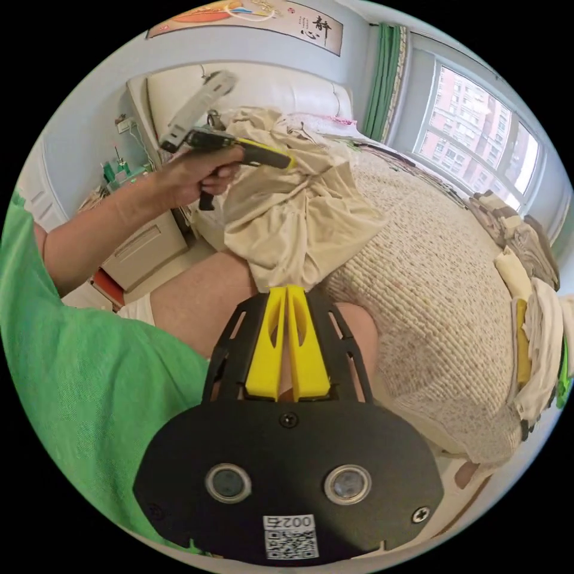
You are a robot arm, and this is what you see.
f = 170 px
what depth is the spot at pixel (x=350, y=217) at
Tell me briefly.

Estimated at 0.305 m.

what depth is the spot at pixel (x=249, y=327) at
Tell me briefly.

Estimated at 0.084 m.

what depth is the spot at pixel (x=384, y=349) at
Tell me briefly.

Estimated at 0.309 m.

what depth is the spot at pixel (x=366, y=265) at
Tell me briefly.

Estimated at 0.282 m.

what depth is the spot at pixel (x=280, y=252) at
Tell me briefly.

Estimated at 0.259 m.

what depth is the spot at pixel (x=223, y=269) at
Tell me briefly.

Estimated at 0.280 m.

